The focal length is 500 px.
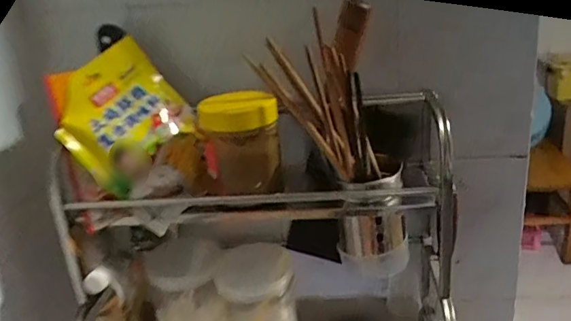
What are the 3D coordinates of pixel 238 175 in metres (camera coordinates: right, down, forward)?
(-0.048, 0.016, 0.509)

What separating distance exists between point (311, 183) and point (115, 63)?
0.251 metres

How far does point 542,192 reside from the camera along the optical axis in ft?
7.898

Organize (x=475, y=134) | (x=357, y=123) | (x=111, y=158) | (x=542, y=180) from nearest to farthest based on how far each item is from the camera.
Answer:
(x=357, y=123)
(x=111, y=158)
(x=475, y=134)
(x=542, y=180)

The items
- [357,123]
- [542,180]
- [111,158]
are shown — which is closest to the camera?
[357,123]

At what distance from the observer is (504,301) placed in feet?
2.382

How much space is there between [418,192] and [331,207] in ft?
0.281

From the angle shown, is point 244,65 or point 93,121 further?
point 244,65

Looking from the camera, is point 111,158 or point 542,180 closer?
point 111,158

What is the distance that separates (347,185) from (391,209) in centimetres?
5.1

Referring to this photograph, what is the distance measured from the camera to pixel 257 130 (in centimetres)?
47.5

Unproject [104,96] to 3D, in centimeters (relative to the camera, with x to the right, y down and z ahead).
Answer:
(-19.0, -6.7, 52.0)

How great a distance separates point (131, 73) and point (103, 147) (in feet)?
0.304

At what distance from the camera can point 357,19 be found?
49.9 cm

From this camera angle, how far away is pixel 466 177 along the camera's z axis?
24.64 inches

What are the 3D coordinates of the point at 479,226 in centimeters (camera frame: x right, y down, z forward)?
(27.6, 9.4, 70.5)

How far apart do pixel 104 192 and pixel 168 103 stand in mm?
120

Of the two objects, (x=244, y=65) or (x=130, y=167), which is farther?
(x=244, y=65)

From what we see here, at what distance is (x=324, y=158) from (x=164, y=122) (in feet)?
0.602

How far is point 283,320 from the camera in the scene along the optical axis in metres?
0.541

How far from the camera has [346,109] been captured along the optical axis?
0.437 meters

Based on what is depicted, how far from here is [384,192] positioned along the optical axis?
488 mm

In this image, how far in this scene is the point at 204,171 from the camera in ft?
1.698
